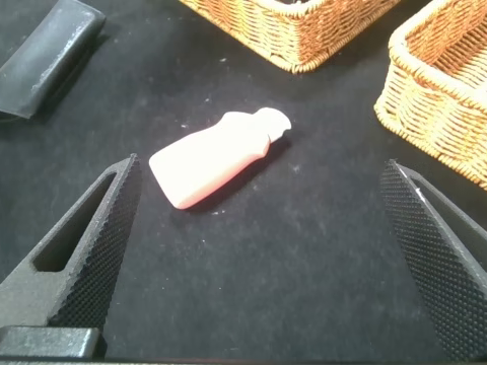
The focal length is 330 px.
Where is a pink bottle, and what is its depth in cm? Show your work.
Location: (199, 162)
Endpoints: (160, 187), (282, 114)
Apparent span = sqrt((282 - 160)^2 + (187 - 114)^2) = 142 px
Real span: about 11.6 cm
Depth = focal length * real span / apparent span = 330 * 11.6 / 142 = 27.0 cm
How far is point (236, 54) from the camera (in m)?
0.347
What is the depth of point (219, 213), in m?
0.262
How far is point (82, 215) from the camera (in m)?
0.094
